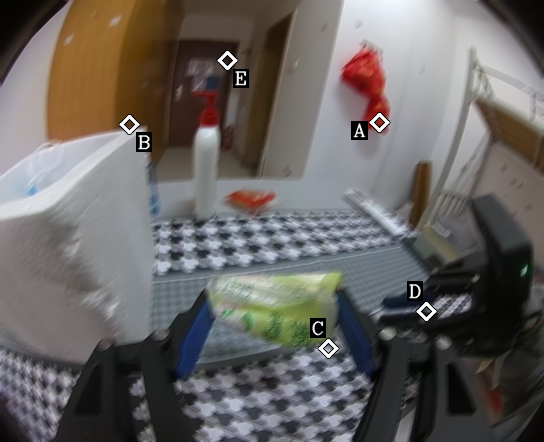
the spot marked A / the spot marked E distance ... 2.9 m
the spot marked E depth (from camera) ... 2.5 m
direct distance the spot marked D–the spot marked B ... 1.8 m
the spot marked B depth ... 1.1 m
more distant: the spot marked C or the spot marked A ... The spot marked A
